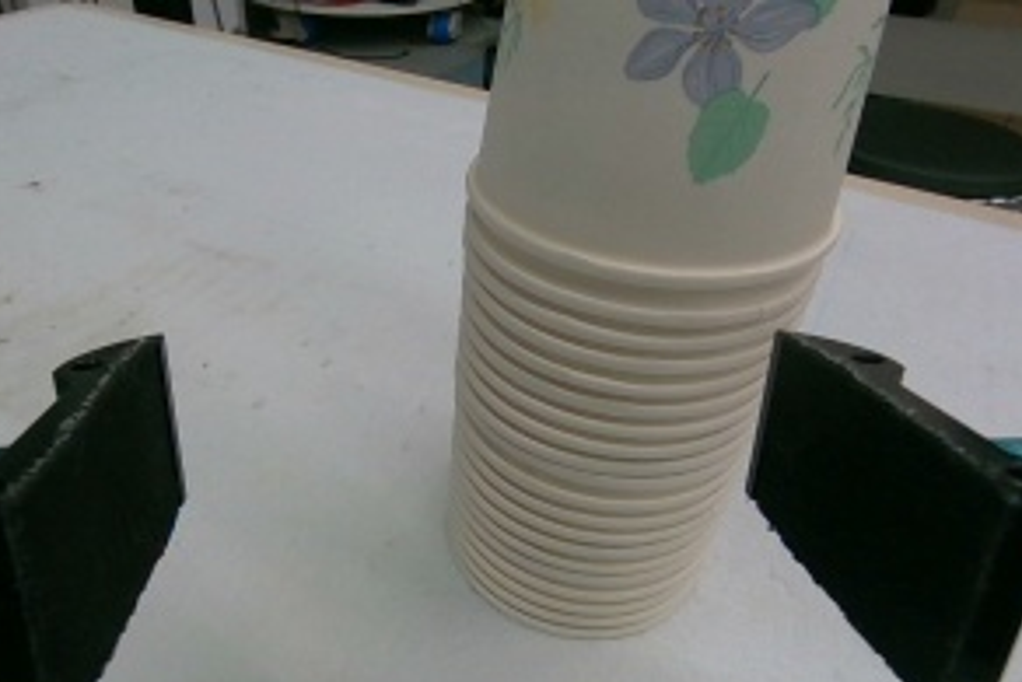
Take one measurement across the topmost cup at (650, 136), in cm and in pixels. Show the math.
True size: about 6.3 cm
Edge pixels: (484, 136), (852, 136)
Size in the image = 852 - 484 = 368 px
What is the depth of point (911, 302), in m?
0.32
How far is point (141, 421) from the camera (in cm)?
9.8
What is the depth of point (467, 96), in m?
0.50
